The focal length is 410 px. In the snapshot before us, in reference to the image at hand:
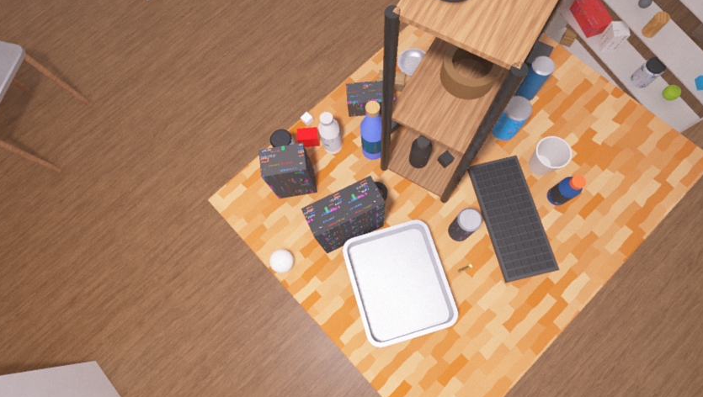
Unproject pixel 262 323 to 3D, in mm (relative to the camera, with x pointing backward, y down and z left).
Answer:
(-1825, 552, 393)

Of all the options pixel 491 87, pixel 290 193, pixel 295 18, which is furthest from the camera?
pixel 295 18

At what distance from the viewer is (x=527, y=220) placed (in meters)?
1.008

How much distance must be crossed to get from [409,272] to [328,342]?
3.055 ft

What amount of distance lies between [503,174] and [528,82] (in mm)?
238

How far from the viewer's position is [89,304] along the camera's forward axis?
6.210ft

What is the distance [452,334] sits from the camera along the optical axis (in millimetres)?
963

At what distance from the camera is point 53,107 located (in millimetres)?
2193

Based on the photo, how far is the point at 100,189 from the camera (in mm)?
2047

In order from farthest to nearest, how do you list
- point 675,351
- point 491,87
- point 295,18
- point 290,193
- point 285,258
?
point 295,18
point 675,351
point 290,193
point 285,258
point 491,87

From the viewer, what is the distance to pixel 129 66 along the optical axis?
2.237m

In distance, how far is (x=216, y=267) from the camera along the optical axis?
6.251 feet

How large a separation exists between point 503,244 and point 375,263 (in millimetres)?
312

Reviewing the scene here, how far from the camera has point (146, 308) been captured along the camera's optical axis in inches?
73.73

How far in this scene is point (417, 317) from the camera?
0.974 metres

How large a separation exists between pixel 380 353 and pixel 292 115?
4.687ft

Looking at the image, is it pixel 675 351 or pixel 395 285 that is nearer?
pixel 395 285

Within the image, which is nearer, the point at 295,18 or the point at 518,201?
the point at 518,201

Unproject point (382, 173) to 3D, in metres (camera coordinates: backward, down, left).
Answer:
(-1.081, -0.065, -0.082)

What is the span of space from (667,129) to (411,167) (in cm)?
66.8

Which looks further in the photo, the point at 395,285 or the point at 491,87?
the point at 395,285

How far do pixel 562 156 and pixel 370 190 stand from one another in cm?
51.4

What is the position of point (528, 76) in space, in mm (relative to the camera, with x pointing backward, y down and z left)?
(-1026, -304, -439)
